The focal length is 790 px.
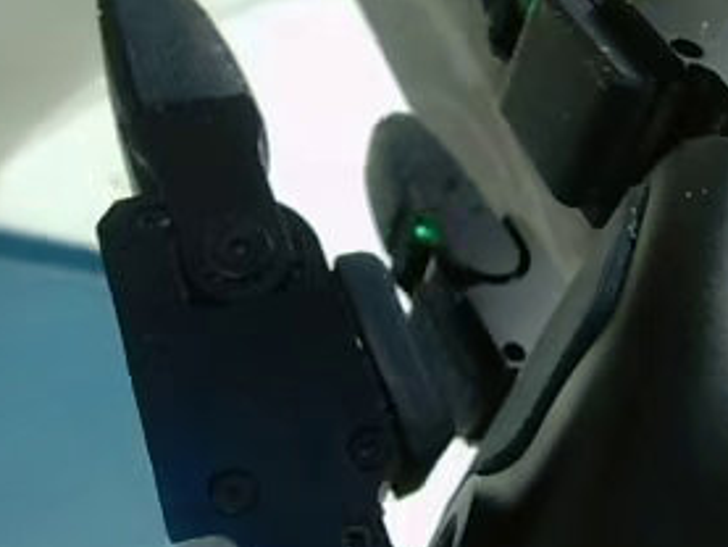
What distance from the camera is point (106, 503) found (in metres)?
0.274

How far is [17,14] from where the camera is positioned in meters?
0.143

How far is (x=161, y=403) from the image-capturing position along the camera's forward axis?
76 mm

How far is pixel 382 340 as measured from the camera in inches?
3.18

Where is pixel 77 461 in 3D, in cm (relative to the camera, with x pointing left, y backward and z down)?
(9.6, -27.3, 6.4)

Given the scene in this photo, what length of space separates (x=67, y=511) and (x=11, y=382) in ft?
0.150

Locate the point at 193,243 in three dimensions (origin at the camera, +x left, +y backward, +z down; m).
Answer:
(0.017, -0.083, -0.003)

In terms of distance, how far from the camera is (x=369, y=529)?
71mm

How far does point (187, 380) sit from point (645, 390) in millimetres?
43

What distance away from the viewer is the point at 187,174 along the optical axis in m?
0.087

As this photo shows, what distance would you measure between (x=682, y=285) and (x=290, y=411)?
0.038m

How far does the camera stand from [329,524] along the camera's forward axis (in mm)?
71

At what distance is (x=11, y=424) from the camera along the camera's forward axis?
0.262 metres

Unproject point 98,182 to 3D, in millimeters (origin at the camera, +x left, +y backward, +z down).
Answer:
(106, -331, -36)

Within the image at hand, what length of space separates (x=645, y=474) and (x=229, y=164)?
5.6 cm

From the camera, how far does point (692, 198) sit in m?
0.065
